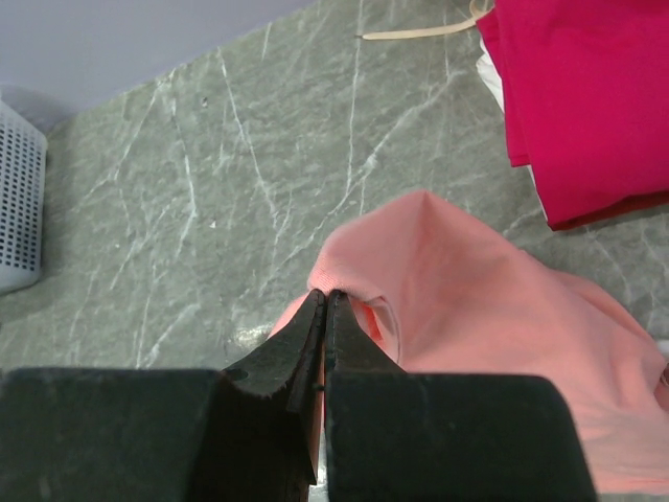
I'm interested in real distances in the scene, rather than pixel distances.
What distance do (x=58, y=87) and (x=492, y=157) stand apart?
692 millimetres

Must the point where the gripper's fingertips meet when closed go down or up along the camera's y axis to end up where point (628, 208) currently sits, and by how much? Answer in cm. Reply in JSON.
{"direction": "up", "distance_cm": 5.4}

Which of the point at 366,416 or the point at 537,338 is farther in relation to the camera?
the point at 537,338

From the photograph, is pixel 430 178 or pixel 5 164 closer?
pixel 430 178

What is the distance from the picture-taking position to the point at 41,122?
0.728 meters

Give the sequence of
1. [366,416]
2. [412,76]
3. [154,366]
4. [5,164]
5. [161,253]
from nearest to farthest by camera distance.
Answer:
1. [366,416]
2. [412,76]
3. [154,366]
4. [161,253]
5. [5,164]

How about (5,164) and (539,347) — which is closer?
(539,347)

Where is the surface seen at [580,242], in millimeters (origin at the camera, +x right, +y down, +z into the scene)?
(232, -7, 398)

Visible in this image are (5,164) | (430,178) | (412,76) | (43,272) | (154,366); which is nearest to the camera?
(430,178)

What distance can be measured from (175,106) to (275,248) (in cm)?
30.8

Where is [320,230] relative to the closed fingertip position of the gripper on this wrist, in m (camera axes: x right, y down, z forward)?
(-0.022, -0.041, 0.353)

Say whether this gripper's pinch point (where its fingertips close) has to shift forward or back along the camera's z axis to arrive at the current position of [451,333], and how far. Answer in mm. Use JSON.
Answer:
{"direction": "forward", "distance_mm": 156}

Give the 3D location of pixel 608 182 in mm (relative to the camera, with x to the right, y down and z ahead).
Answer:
(223, -56, 340)

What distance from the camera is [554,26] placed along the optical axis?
35.6 centimetres

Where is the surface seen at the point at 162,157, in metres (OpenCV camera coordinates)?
(-0.275, -0.140, 0.624)

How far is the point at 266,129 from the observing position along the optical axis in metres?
0.564

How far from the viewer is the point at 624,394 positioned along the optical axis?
295mm

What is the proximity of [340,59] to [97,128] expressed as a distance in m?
0.443

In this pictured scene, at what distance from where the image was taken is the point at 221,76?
61.5 centimetres

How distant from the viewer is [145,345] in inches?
22.09

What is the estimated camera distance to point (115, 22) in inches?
22.58

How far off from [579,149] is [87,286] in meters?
0.671

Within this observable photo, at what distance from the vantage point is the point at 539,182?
1.208 feet

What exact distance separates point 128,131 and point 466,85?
20.83 inches

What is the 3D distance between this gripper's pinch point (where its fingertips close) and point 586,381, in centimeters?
24.5

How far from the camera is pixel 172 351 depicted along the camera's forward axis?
0.542 meters

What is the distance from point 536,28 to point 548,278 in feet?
0.749
